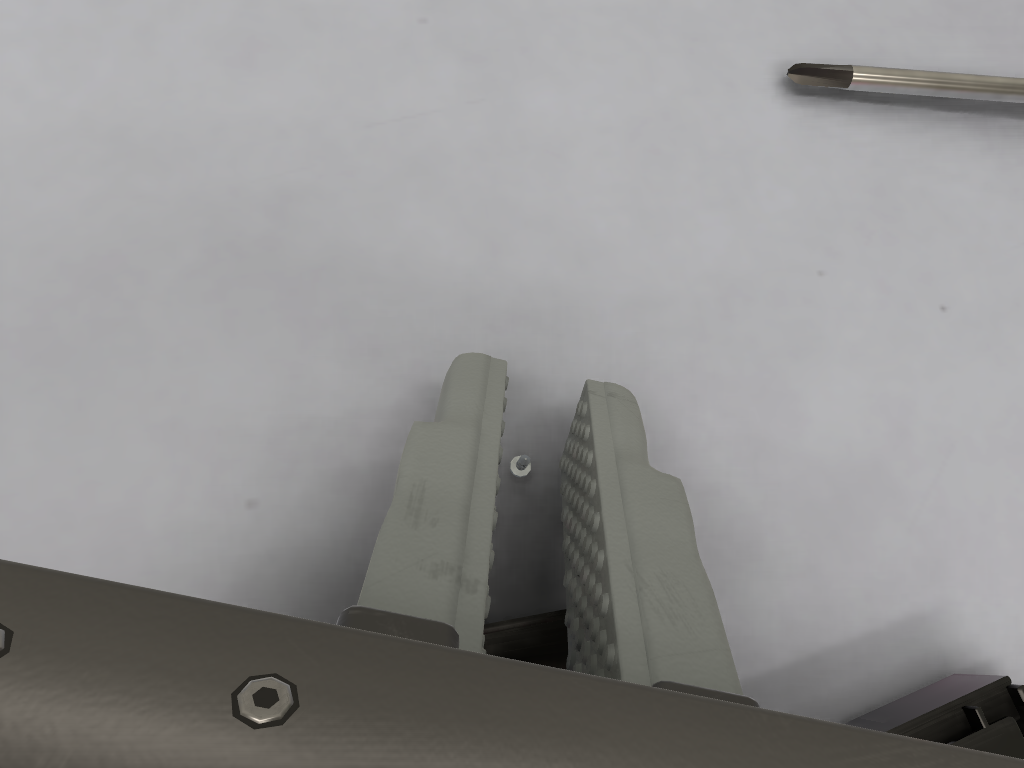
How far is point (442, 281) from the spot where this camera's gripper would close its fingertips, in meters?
0.041

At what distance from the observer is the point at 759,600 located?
161mm

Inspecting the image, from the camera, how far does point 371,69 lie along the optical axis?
0.620 ft

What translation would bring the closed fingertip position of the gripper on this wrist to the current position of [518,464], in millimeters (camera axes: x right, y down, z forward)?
(-3, 11, 6)

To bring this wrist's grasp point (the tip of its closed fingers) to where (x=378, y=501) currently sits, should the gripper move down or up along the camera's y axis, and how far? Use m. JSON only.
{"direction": "down", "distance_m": 0.018}

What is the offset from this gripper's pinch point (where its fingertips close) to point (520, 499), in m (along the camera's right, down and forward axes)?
(-0.003, 0.018, 0.008)

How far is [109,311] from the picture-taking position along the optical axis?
0.161 m

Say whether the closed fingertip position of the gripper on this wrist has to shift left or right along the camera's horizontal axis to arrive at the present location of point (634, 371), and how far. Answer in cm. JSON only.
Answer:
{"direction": "right", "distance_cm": 2.3}

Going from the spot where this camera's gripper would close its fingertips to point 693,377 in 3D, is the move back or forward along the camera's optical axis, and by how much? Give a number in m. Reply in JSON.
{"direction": "forward", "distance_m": 0.023}

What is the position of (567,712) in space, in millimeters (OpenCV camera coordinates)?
(4, 26, 61)

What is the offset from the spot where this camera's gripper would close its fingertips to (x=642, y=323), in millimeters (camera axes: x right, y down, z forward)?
(25, -19, 25)

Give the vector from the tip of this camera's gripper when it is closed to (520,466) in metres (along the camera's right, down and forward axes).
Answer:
(-0.003, 0.011, 0.005)

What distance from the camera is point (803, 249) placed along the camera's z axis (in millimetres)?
190

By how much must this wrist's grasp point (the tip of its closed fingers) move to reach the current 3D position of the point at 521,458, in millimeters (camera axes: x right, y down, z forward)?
(-3, 9, 3)

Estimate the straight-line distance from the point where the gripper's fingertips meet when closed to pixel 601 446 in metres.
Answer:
0.028

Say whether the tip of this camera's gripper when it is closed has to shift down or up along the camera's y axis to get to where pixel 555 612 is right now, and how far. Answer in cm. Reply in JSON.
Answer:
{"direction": "down", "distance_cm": 3.5}

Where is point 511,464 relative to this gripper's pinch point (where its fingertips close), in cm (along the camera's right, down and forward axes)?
(-0.5, 1.1, 0.8)
